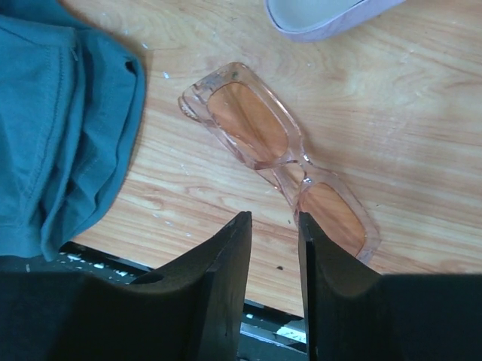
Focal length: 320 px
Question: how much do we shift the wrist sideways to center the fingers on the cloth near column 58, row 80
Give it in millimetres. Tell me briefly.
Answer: Best guess: 128 mm to the left.

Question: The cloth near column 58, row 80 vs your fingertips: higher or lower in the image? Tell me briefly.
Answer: In the image, the cloth near column 58, row 80 appears higher than the fingertips.

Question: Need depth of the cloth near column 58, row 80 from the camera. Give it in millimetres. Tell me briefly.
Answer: About 187 mm.

